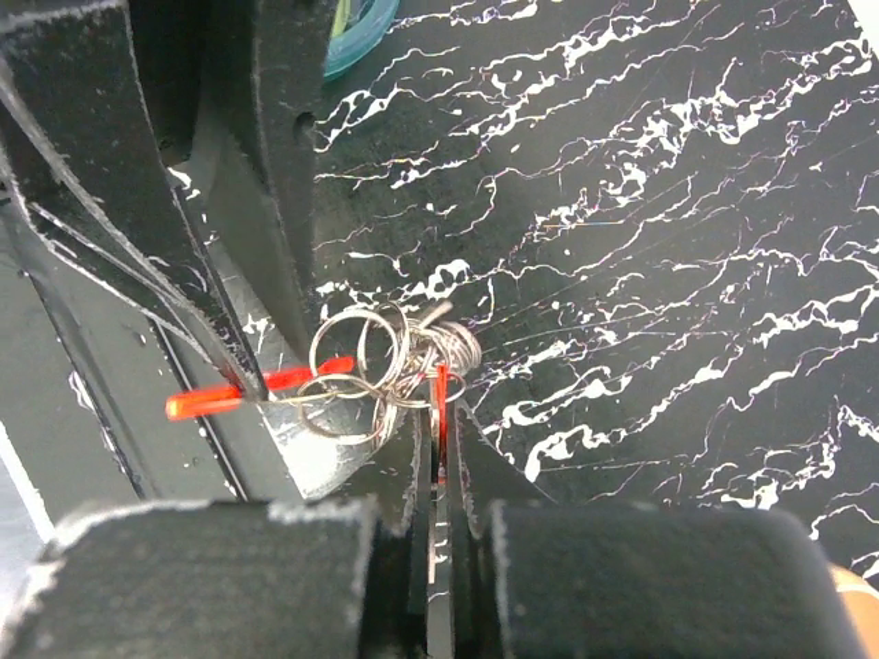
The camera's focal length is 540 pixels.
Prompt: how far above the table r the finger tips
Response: around 28.8 centimetres

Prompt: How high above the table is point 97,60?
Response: around 34.6 centimetres

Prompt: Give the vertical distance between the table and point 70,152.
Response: around 33.5 centimetres

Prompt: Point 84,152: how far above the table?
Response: around 33.4 centimetres

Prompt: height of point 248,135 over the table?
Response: around 31.3 centimetres

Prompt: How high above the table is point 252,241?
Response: around 28.6 centimetres

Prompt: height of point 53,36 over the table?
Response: around 35.1 centimetres

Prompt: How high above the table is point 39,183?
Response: around 29.7 centimetres

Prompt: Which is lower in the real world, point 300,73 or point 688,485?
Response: point 688,485

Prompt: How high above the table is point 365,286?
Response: around 0.0 centimetres

